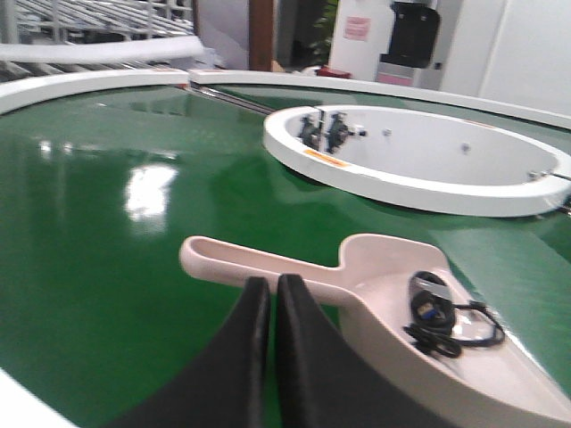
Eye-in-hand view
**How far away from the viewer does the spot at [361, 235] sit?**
41.2 centimeters

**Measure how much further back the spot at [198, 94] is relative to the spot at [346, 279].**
93.3 centimeters

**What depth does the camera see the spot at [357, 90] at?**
168.3 centimeters

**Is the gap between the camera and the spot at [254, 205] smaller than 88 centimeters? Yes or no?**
Yes

